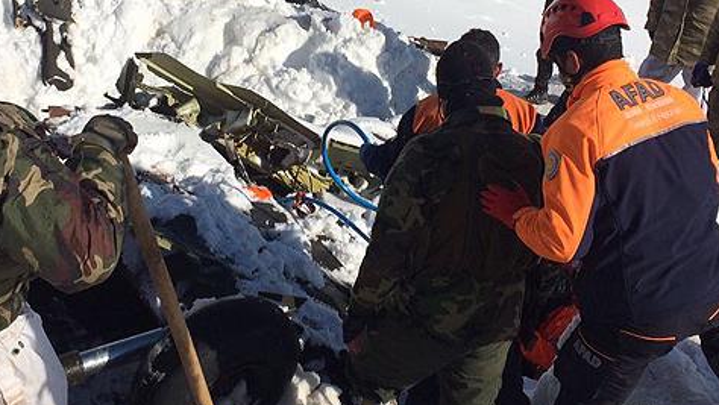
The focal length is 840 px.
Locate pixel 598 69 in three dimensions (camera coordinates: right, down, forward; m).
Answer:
(0.87, -0.49, 3.08)

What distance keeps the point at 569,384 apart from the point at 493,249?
0.62 m

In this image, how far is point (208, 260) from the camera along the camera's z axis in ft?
16.0

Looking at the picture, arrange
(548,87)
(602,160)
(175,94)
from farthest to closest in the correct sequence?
(548,87) → (175,94) → (602,160)

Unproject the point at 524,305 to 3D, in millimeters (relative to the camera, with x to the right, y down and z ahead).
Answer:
(751, 469, 3894)

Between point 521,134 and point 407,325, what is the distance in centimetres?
89

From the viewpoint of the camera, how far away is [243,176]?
654cm

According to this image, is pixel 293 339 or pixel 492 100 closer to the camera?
pixel 492 100

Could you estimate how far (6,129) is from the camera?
6.89ft

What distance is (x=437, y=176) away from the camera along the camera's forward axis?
313cm

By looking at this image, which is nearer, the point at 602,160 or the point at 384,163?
the point at 602,160

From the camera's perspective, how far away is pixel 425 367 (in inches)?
137

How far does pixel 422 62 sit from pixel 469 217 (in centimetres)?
604

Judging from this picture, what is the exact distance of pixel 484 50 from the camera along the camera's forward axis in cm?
343

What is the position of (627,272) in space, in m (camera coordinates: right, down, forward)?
(0.94, 0.24, 2.99)

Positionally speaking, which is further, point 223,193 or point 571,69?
point 223,193

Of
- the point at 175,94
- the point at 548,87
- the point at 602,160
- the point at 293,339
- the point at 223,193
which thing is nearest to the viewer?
the point at 602,160

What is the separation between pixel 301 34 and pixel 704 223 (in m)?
6.09

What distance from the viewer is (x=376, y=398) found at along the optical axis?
3.66m

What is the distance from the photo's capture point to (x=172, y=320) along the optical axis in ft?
9.83

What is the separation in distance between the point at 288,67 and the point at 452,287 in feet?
18.2

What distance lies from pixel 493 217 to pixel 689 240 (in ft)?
2.25

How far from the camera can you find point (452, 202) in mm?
3160
